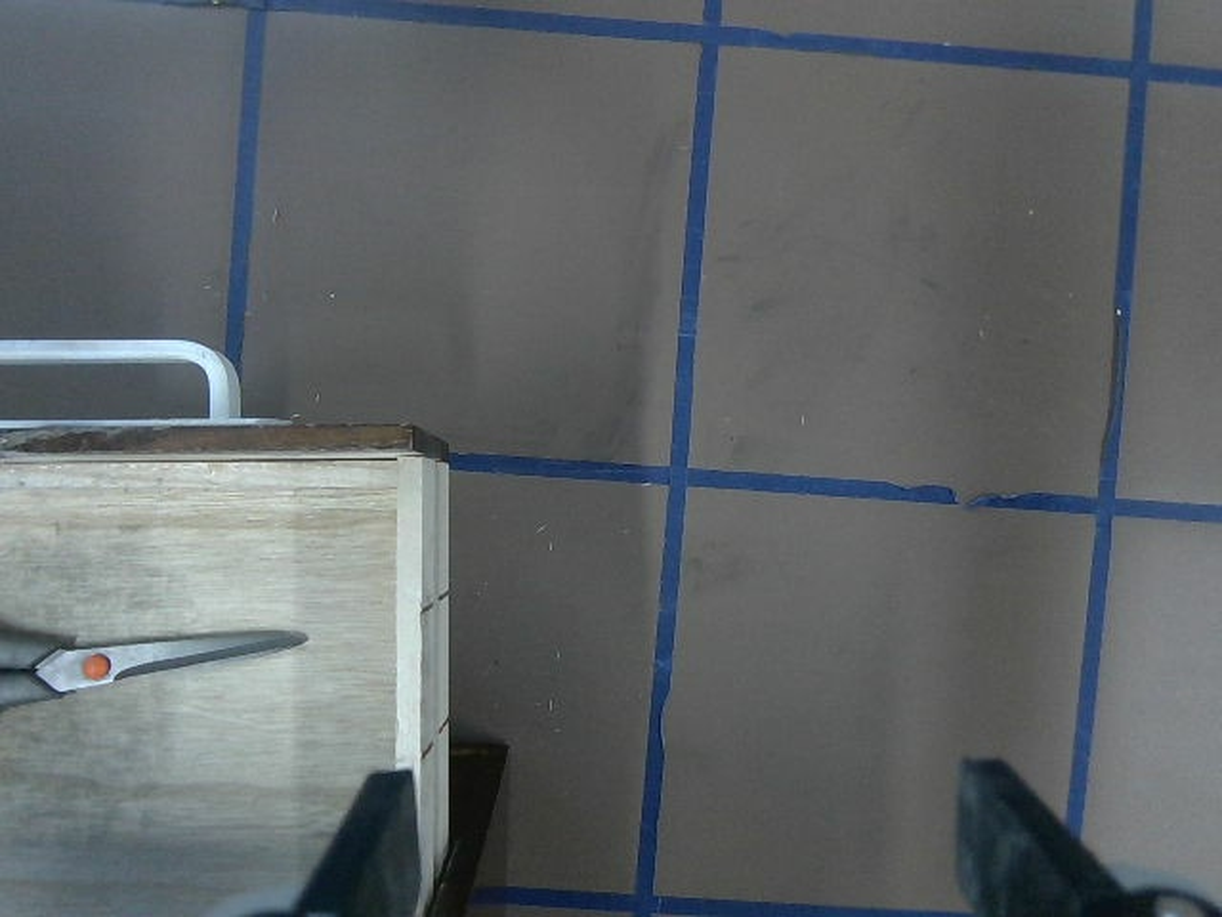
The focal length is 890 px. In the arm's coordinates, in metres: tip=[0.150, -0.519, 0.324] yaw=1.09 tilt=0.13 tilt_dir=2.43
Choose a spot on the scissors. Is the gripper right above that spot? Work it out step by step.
Scissors: at (44, 667)
Going straight down, the gripper lands at: (624, 581)
Error right in the picture ≈ -0.237 m
Error up in the picture ≈ -0.015 m
Picture right, in the arm's axes = (cos(yaw), sin(yaw)) = (cos(1.09), sin(1.09)) = (0.462, 0.887)
Picture up, in the arm's axes = (-sin(yaw), cos(yaw)) = (-0.887, 0.462)
Move = error right · picture right + error up · picture up = -0.237 · (0.462, 0.887) + (-0.015) · (-0.887, 0.462) = (-0.096, -0.217) m
New position = tip + move = (0.150, -0.519) + (-0.096, -0.217) = (0.054, -0.736) m
Distance to move = √((-0.096)² + (-0.217)²) = 0.237 m
Lined up (within 0.02 m)? 0.237 ≥ 0.02, so no
